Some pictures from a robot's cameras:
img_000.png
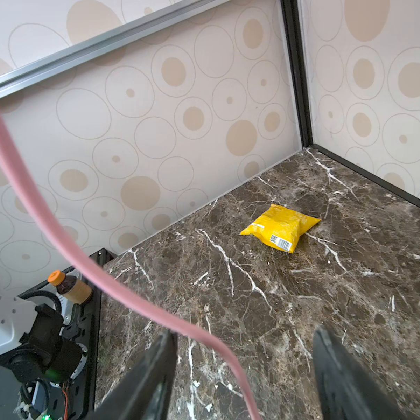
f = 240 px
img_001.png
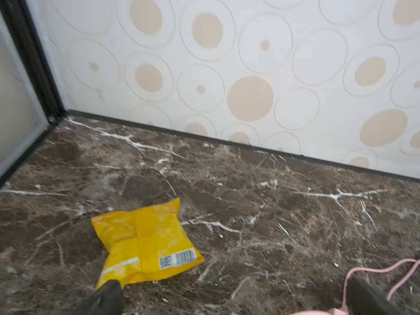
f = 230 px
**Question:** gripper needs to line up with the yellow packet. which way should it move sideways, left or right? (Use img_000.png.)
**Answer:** right

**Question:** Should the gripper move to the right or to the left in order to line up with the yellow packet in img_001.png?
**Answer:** left

